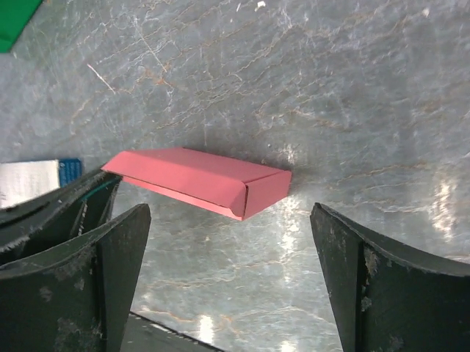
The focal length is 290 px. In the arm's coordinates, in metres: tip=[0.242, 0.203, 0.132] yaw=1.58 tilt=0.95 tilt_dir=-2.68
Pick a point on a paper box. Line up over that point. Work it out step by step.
Paper box: pixel (236, 188)
Where the gripper would land: (300, 189)
Error right in the image: about -0.015 m
Error up in the image: about 0.008 m
Image right, in the arm's axes = (cos(yaw), sin(yaw)) = (cos(1.58), sin(1.58)) = (-0.009, 1.000)
Image up, in the arm's axes = (-sin(yaw), cos(yaw)) = (-1.000, -0.009)
Move = error right * image right + error up * image up = -0.015 * (-0.009, 1.000) + 0.008 * (-1.000, -0.009) = (-0.008, -0.015) m
Target = tip + move = (0.242, 0.203) + (-0.008, -0.015) = (0.234, 0.188) m
Distance to move = sqrt((-0.008)^2 + (-0.015)^2) = 0.017 m
Lined up before the move (within 0.02 m)? 0.017 < 0.02, so yes
